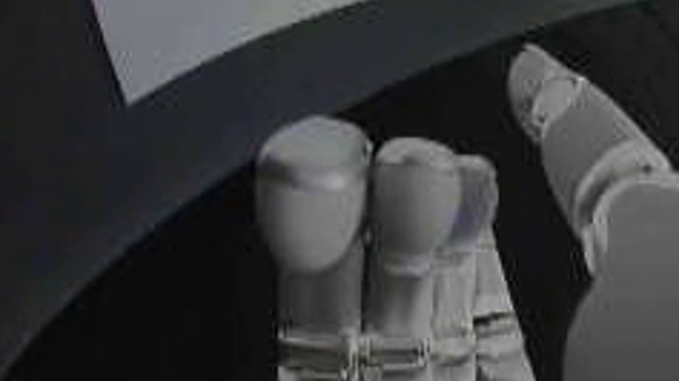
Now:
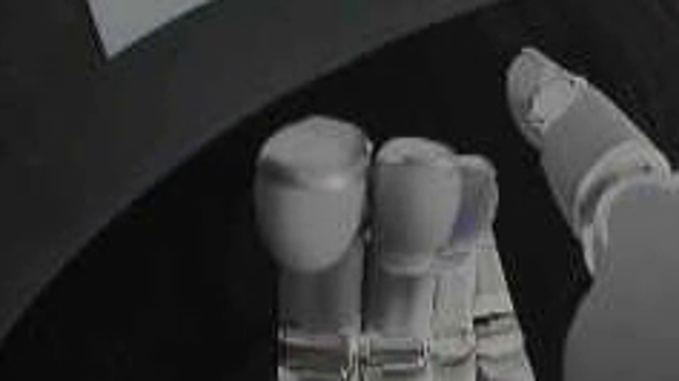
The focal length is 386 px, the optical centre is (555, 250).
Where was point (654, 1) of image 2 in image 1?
[654, 31]
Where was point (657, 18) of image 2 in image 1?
[657, 49]
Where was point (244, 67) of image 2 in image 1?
[256, 114]
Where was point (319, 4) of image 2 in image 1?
[328, 54]
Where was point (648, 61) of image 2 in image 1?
[649, 92]
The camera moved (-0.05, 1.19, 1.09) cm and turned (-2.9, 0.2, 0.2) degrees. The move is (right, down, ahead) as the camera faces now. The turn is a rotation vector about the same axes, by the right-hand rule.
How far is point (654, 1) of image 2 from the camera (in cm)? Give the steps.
Match in image 1: (654, 31)
Lens distortion: too large to triangulate
Depth: about 124.2 cm
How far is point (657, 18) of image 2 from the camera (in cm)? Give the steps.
Match in image 1: (657, 49)
Lens distortion: too large to triangulate
Depth: about 121.7 cm
